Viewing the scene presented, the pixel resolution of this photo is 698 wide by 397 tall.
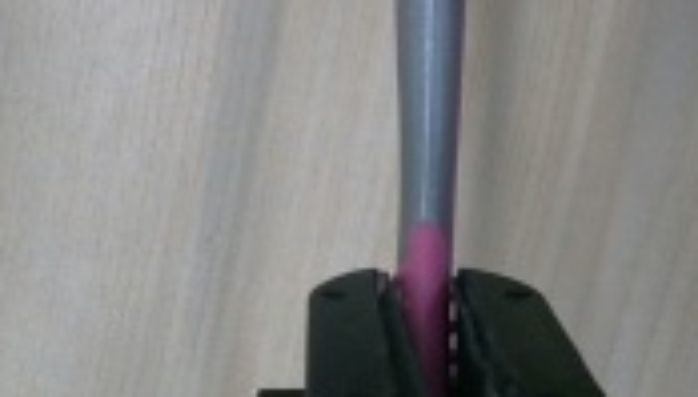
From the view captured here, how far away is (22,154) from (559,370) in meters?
0.124

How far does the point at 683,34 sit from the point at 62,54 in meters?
0.117

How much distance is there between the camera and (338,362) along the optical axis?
0.076 metres

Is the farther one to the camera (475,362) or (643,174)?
(643,174)

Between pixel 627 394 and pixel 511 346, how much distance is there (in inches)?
3.96

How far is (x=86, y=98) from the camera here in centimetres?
16.7

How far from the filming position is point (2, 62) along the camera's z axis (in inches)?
6.56

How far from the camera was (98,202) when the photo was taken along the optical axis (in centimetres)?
16.7

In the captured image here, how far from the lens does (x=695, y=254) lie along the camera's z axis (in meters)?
0.167

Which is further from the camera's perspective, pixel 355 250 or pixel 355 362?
pixel 355 250

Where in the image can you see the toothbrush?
[431,42]

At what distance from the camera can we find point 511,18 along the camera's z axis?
167mm

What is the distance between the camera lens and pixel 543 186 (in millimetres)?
167

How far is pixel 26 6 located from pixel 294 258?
6.9cm

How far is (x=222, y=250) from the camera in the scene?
167 millimetres

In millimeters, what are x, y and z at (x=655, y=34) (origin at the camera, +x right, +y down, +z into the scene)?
(58, -31, 167)

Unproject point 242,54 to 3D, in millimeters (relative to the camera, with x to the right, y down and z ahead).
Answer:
(-20, -27, 167)
